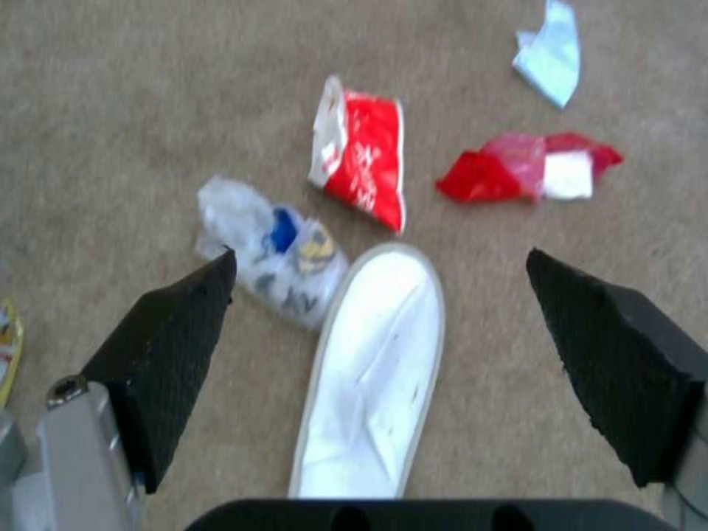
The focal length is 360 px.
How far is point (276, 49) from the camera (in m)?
0.492
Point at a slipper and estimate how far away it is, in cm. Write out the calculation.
Position in the image: (380, 349)
Endpoints: (313, 363), (433, 389)
Apparent span = √((433 - 313)² + (389 - 363)²) = 123 px
Actual span ≈ 11.0 cm
Depth = focal length · actual span / apparent span = 360 · 11.0 / 123 = 32.2 cm
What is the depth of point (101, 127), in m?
0.415
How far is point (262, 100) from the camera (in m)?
0.454
